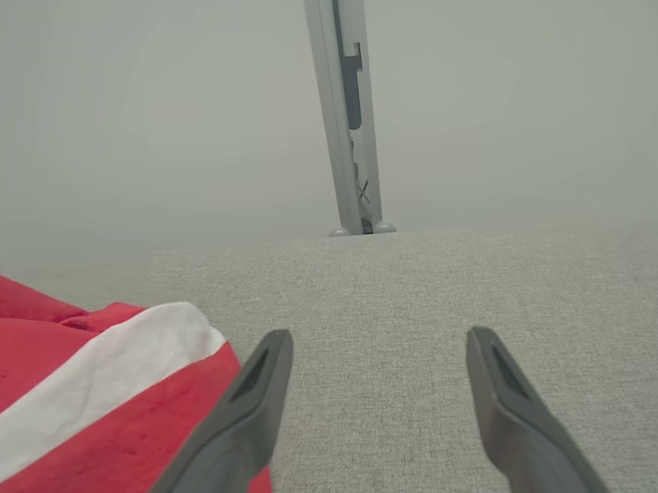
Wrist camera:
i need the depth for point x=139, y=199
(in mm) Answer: 736 mm
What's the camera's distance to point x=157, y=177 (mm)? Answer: 718 mm
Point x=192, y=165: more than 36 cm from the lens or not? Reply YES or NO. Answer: YES
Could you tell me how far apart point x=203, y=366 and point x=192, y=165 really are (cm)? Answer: 56.1 cm
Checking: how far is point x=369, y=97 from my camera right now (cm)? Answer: 64.4 cm
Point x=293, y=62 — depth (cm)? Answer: 63.2 cm
